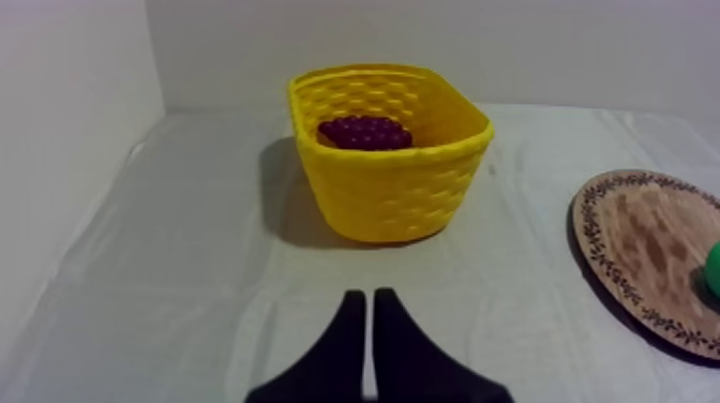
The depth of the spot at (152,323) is 34 cm.
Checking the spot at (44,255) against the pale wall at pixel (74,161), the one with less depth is the spot at (44,255).
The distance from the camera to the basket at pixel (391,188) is 36 cm.
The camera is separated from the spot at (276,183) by 51 cm.
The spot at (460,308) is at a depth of 35 cm.
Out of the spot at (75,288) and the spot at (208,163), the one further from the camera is the spot at (208,163).
